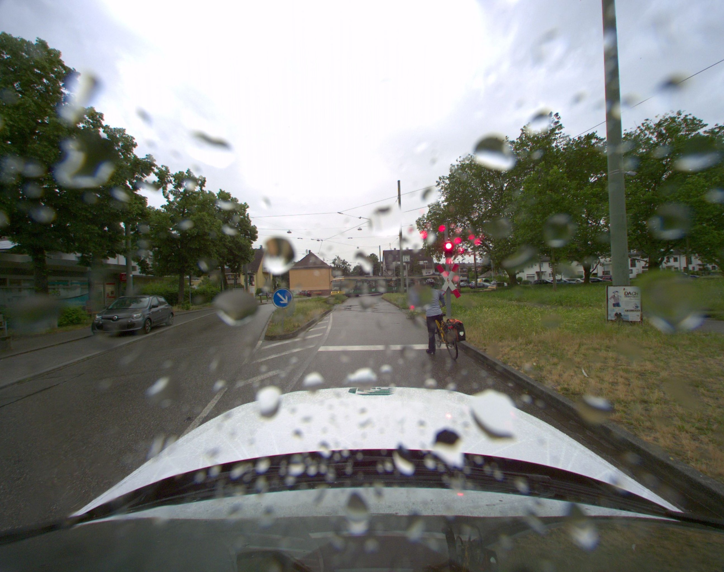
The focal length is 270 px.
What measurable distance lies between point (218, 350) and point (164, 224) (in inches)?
726

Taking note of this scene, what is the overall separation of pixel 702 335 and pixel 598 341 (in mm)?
2247

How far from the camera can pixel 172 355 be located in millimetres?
6863

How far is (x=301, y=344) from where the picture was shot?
8723 millimetres

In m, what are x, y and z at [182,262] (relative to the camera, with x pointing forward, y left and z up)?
(21.69, 14.75, 1.70)

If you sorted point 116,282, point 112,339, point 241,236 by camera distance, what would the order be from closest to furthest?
1. point 112,339
2. point 116,282
3. point 241,236

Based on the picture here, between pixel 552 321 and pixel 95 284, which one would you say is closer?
pixel 552 321

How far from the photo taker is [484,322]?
7.55 meters

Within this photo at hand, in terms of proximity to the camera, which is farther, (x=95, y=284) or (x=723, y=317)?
(x=95, y=284)

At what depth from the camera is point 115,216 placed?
534 inches

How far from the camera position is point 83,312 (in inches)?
548

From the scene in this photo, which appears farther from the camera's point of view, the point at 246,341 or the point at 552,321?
the point at 246,341

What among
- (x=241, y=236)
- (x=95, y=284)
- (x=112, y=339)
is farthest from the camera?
(x=241, y=236)

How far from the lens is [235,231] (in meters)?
29.8

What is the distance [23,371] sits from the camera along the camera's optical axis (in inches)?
237

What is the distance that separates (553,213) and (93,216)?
87.6 feet

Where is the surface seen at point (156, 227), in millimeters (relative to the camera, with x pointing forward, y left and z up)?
(19313, 15045, 4026)

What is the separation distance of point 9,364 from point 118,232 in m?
11.7

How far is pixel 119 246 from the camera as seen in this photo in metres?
16.3

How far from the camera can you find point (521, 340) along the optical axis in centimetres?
615

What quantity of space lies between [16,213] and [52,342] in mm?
7598

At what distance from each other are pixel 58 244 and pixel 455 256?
37.1 metres

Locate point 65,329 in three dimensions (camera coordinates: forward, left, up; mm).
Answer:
(11806, 13146, -1951)
